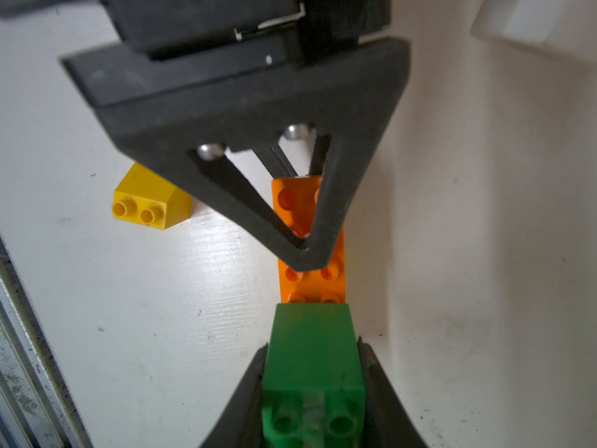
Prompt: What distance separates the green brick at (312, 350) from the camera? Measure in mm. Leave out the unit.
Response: 87

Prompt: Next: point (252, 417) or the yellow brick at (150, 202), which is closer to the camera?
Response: point (252, 417)

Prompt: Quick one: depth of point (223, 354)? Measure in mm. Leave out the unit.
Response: 203

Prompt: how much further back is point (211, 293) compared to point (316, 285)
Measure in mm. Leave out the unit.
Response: 75

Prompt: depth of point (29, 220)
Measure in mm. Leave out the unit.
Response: 185

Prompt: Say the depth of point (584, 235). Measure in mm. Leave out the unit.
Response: 165

